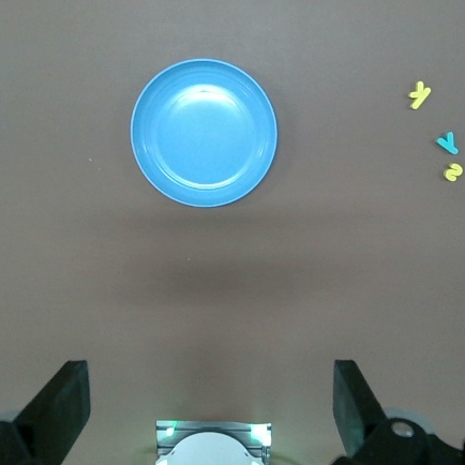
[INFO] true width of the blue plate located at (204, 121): 0.20 m
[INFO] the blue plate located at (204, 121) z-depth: 0.57 m
